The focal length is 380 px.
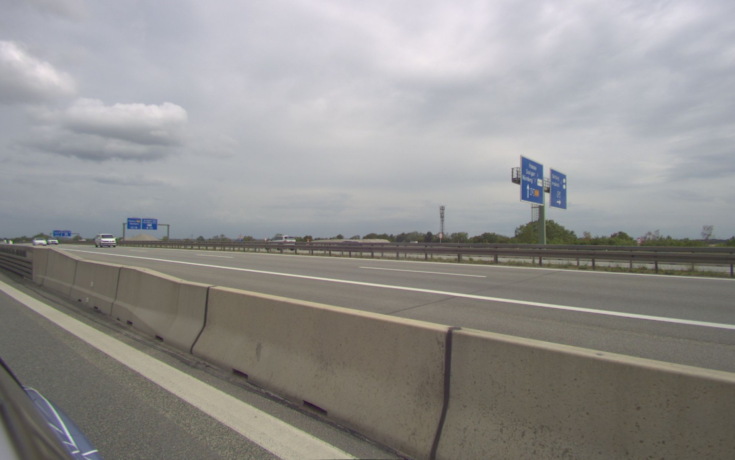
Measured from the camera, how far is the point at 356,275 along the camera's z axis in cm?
1383

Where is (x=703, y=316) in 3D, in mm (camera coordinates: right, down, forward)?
(5714, 1418, 6386)

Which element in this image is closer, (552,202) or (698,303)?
(698,303)

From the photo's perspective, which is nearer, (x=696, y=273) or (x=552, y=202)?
(x=696, y=273)

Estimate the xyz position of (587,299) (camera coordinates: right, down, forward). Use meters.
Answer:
(4.81, 1.46, 8.15)

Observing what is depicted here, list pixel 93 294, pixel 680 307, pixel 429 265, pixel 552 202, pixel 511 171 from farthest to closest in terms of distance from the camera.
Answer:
pixel 552 202 > pixel 511 171 > pixel 429 265 > pixel 93 294 > pixel 680 307

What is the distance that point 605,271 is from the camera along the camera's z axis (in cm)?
1366

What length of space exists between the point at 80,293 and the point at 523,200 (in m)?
34.9

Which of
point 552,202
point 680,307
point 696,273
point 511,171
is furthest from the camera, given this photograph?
point 552,202

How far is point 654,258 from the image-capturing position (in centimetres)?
1349

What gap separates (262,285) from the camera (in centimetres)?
1165

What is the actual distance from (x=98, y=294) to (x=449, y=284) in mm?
8565

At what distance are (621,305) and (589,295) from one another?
1233 mm

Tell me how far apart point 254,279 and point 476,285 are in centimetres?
727

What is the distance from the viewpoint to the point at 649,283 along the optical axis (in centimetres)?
1048

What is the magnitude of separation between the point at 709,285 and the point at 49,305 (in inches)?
632

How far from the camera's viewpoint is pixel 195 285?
457 inches

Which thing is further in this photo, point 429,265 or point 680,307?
point 429,265

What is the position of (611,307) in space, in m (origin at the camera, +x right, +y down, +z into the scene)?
(4.78, 1.45, 7.29)

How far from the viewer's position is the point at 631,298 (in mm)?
8369

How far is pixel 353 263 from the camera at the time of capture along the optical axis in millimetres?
19602

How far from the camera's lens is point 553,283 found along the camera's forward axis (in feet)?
35.5

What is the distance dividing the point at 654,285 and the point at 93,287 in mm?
13701
